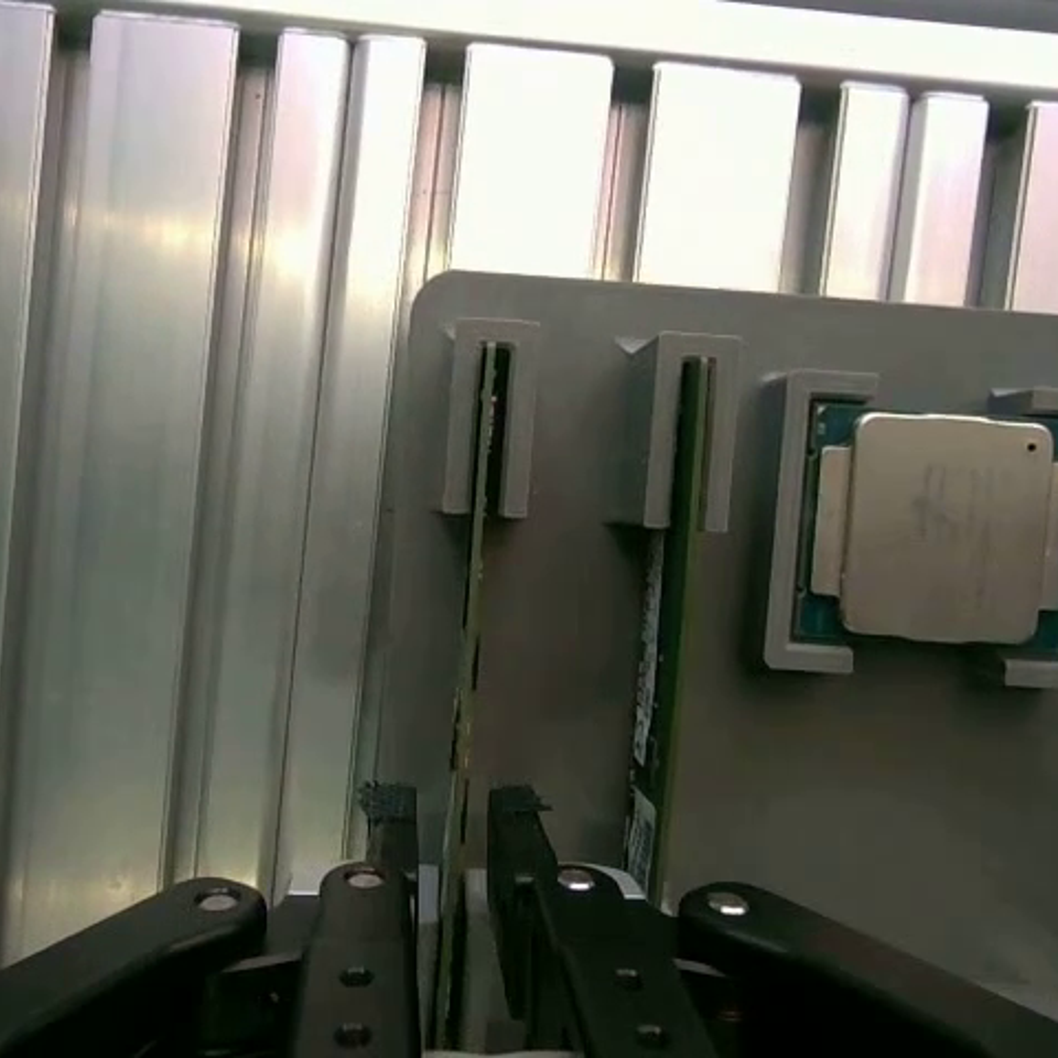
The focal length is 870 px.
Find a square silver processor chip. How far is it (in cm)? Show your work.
Location: (948, 501)
Opposite edges: (938, 640), (955, 418)
Size in pixels = √((955 − 938)² + (640 − 418)²) = 223 px
Real size ≈ 4.3 cm
Depth = focal length × real size ÷ size in pixels = 870 × 4.3 ÷ 223 = 16.8 cm
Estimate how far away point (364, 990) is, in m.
0.080
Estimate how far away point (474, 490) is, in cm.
15.8
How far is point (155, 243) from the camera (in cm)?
18.3
